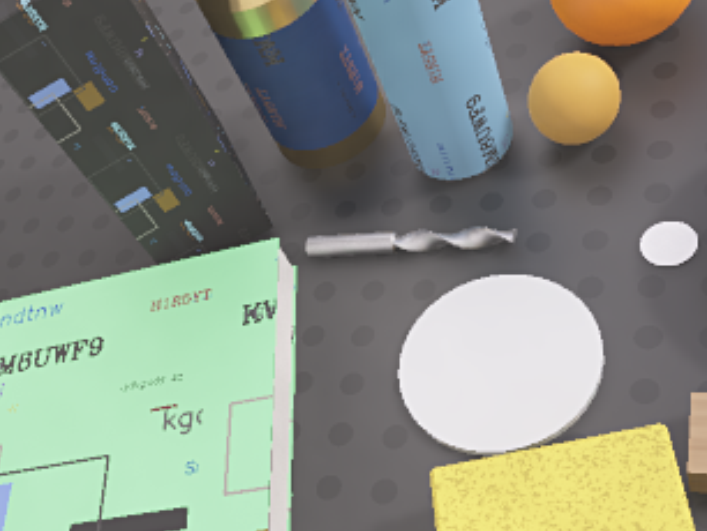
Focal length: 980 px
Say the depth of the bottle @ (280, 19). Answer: Around 18.2 inches.
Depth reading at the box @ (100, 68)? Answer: The camera is 16.6 inches from the box @ (100, 68).
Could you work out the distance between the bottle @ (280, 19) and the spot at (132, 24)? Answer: It's about 3.0 inches.
